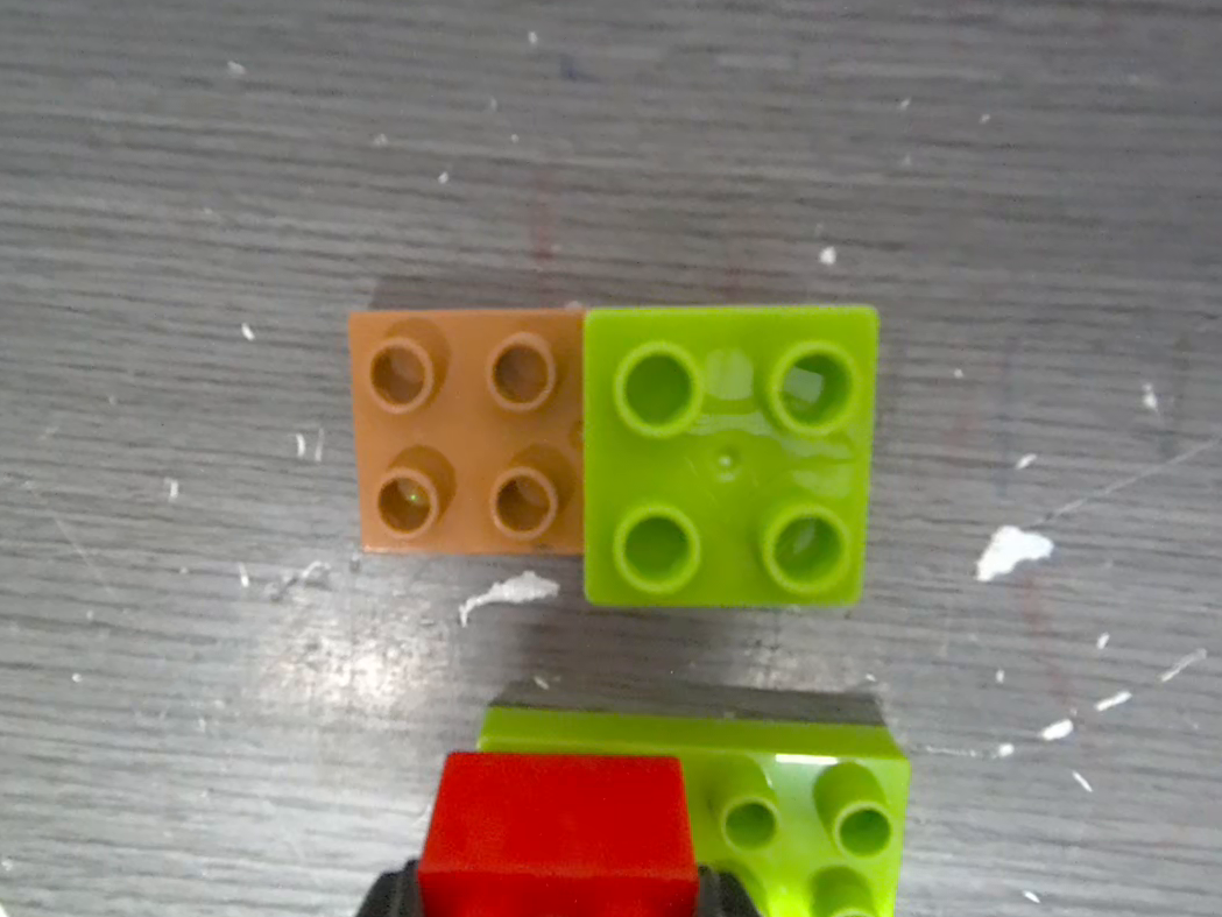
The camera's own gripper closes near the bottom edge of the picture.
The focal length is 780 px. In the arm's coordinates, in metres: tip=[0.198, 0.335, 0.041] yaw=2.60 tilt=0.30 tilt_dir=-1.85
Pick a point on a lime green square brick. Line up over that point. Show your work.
Lime green square brick: at (732, 451)
Going straight down, the gripper lands at: (590, 909)
Gap right in the picture ≈ 0.015 m
Gap up in the picture ≈ 0.053 m
Picture right, in the arm's axes = (cos(yaw), sin(yaw)) = (cos(2.60), sin(2.60)) = (-0.857, 0.516)
Picture up, in the arm's axes = (-sin(yaw), cos(yaw)) = (-0.516, -0.857)
Move = gap right × picture right + gap up × picture up = 0.015 × (-0.857, 0.516) + 0.053 × (-0.516, -0.857) = (-0.040, -0.038) m
Target = tip + move = (0.198, 0.335) + (-0.040, -0.038) = (0.158, 0.297) m
Length of the move = √((-0.040)² + (-0.038)²) = 0.055 m
Lined up already (within 0.02 m)? 0.055 ≥ 0.02, so no
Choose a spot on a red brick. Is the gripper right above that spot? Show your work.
Red brick: at (553, 812)
Going straight down, the gripper lands at: (590, 909)
Gap right in the picture ≈ -0.005 m
Gap up in the picture ≈ 0.011 m
Picture right, in the arm's axes = (cos(yaw), sin(yaw)) = (cos(2.60), sin(2.60)) = (-0.857, 0.516)
Picture up, in the arm's axes = (-sin(yaw), cos(yaw)) = (-0.516, -0.857)
Move = gap right × picture right + gap up × picture up = -0.005 × (-0.857, 0.516) + 0.011 × (-0.516, -0.857) = (-0.001, -0.012) m
Target = tip + move = (0.198, 0.335) + (-0.001, -0.012) = (0.197, 0.323) m
Length of the move = √((-0.001)² + (-0.012)²) = 0.012 m
Lined up (within 0.02 m)? 0.012 < 0.02, so yes
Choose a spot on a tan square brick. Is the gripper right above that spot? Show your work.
Tan square brick: at (464, 431)
Going straight down, the gripper lands at: (590, 909)
Gap right in the picture ≈ -0.018 m
Gap up in the picture ≈ 0.052 m
Picture right, in the arm's axes = (cos(yaw), sin(yaw)) = (cos(2.60), sin(2.60)) = (-0.857, 0.516)
Picture up, in the arm's axes = (-sin(yaw), cos(yaw)) = (-0.516, -0.857)
Move = gap right × picture right + gap up × picture up = -0.018 × (-0.857, 0.516) + 0.052 × (-0.516, -0.857) = (-0.011, -0.054) m
Target = tip + move = (0.198, 0.335) + (-0.011, -0.054) = (0.187, 0.281) m
Length of the move = √((-0.011)² + (-0.054)²) = 0.055 m
Lined up (within 0.02 m)? 0.055 ≥ 0.02, so no
